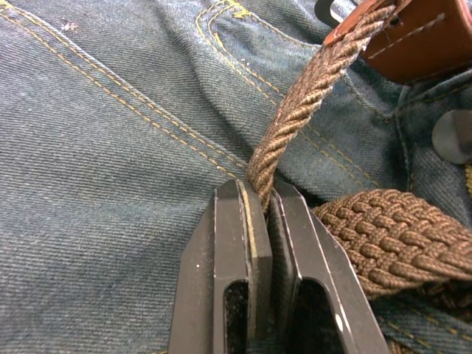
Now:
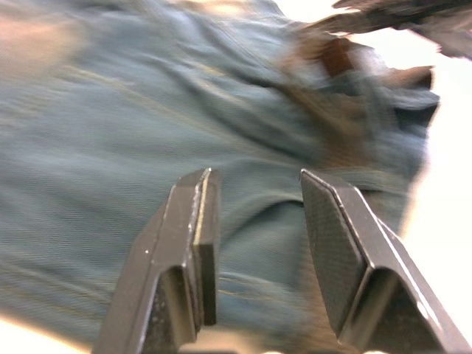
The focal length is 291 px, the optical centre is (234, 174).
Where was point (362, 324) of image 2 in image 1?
on the gripper
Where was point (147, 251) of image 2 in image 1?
on the gripper
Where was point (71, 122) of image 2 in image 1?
out of view
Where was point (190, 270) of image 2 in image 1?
on the gripper
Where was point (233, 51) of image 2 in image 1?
out of view
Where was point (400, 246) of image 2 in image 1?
on the gripper
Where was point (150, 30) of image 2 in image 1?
out of view
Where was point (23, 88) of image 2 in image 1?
out of view
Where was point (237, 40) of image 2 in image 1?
out of view
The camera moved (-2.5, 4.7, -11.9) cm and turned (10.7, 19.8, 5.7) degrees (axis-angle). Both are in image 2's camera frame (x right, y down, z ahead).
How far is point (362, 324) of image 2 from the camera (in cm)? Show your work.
In image 1: it moves with the camera, so can't triangulate
Depth by eye ≈ 6.5 cm
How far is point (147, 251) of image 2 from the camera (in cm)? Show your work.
In image 1: it moves with the camera, so can't triangulate
Depth by eye ≈ 6.3 cm
